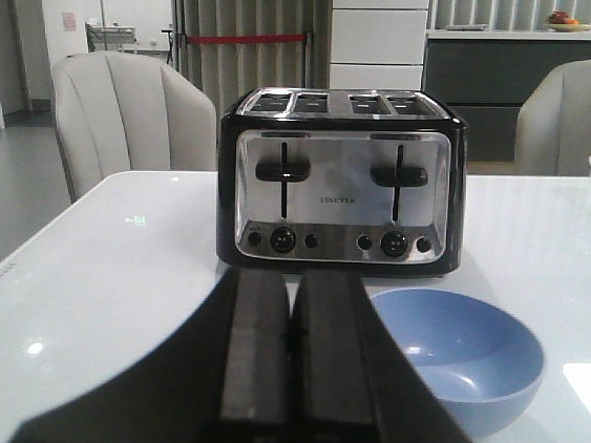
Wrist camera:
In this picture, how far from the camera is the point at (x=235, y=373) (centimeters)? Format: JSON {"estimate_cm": 8.1}
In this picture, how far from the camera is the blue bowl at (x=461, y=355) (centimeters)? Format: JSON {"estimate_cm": 42.0}
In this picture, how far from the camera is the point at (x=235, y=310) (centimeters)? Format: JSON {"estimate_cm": 9.8}
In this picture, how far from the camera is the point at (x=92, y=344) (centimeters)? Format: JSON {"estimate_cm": 45.1}
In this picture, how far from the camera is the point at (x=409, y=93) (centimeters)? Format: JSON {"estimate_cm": 66.5}
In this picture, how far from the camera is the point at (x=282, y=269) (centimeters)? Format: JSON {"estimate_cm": 54.6}
